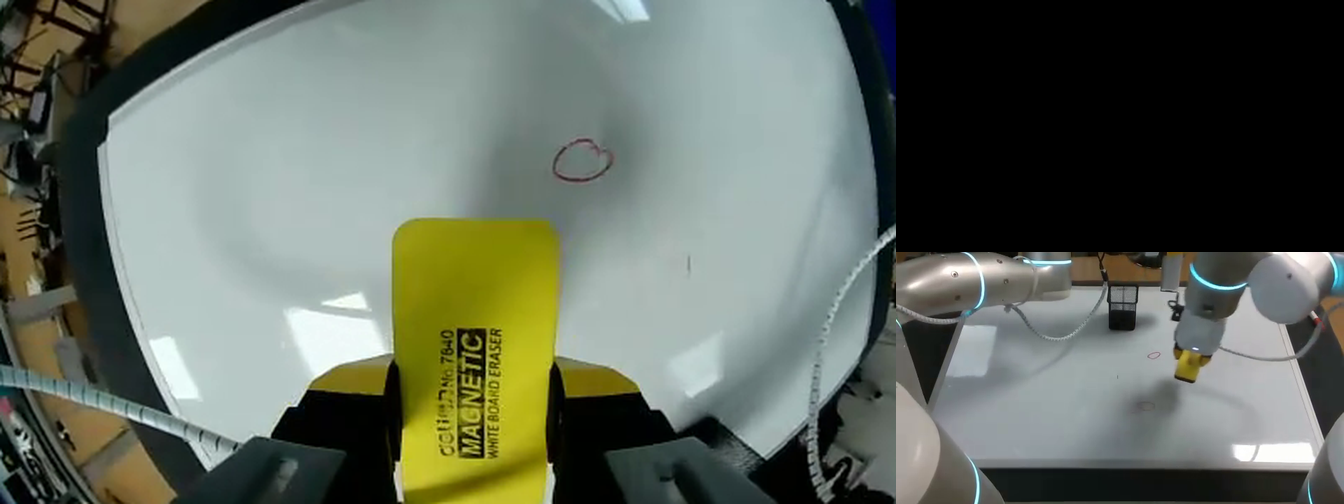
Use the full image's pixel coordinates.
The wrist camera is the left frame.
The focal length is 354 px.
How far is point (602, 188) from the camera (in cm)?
21.1
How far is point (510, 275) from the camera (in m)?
0.092
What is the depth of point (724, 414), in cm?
23.1
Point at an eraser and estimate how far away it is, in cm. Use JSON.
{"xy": [474, 360], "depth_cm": 8.8}
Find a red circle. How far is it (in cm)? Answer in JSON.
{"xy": [581, 157], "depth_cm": 21.0}
